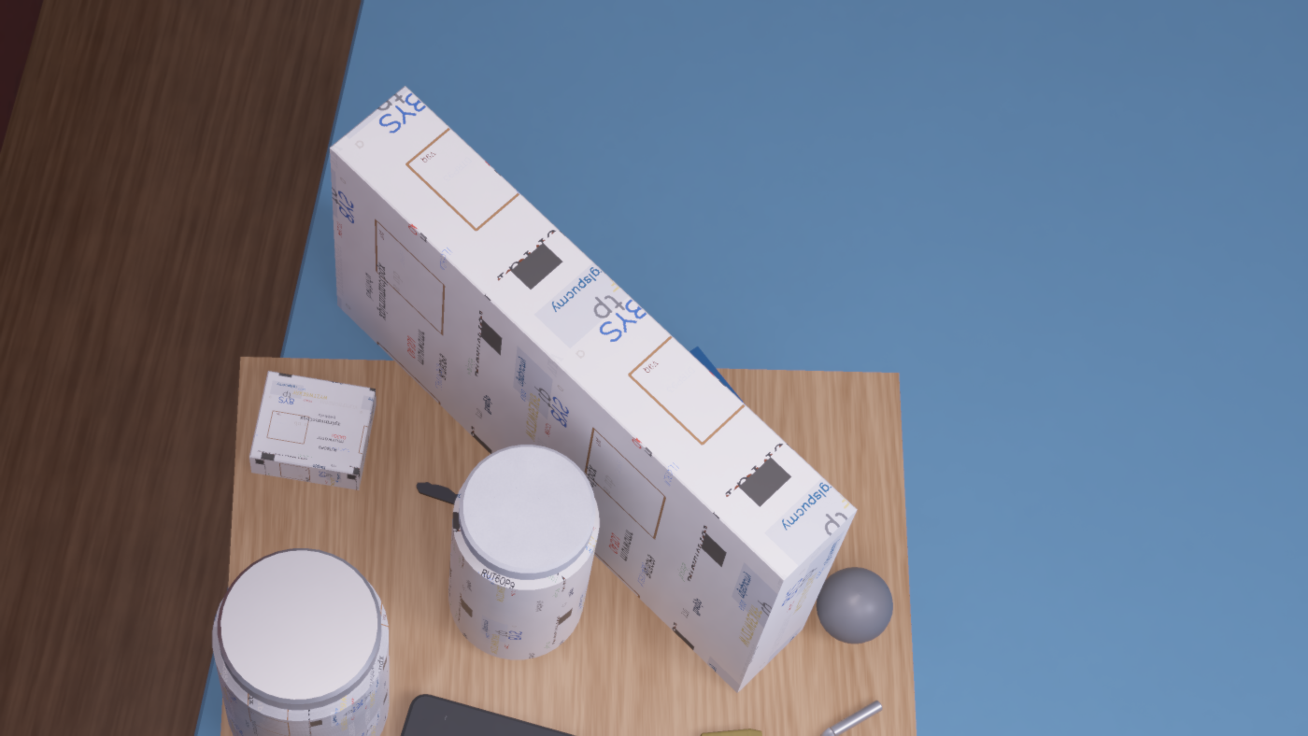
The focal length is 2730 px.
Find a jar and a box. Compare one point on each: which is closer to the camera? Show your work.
Jar: pixel (303, 648), depth ≈ 135.9 cm
Box: pixel (313, 431), depth ≈ 153.0 cm
Depths: 135.9 < 153.0
Closer to the camera: jar
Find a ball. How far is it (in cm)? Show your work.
Location: (854, 605)
Edges: (854, 567), (854, 644)
Apparent size = 644 - 567 = 77 px
Actual size ≈ 4.2 cm
Distance from the camera = focal length × actual size / apparent size = 2730 × 4.2 / 77 = 148.9 cm
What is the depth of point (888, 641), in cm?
153.9
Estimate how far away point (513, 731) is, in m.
1.488
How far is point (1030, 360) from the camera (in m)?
1.615
